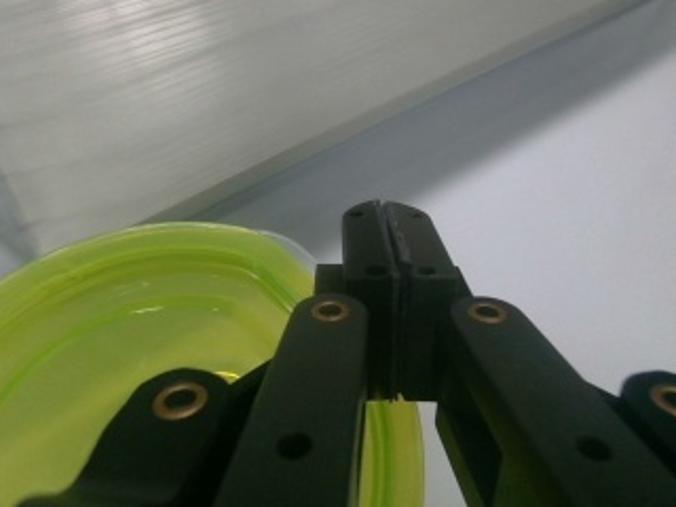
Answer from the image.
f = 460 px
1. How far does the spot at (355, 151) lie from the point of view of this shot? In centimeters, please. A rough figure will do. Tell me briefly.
From the lens, the spot at (355, 151) is about 20 cm away.
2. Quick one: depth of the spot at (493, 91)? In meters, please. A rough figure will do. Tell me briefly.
The spot at (493, 91) has a depth from the camera of 0.23 m.
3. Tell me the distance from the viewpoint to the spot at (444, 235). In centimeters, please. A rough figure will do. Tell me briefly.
The depth of the spot at (444, 235) is 19 cm.
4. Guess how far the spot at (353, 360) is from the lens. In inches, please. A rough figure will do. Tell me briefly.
The range from the camera to the spot at (353, 360) is 3 in.
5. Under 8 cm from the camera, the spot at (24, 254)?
No.
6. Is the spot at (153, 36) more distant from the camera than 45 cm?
No.
